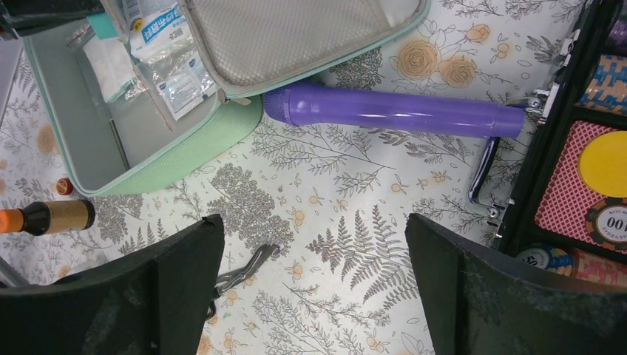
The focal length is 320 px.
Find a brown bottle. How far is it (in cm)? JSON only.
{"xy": [49, 217], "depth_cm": 40.8}
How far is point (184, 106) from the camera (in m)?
0.389
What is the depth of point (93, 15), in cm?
32.6
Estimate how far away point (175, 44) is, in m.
0.375
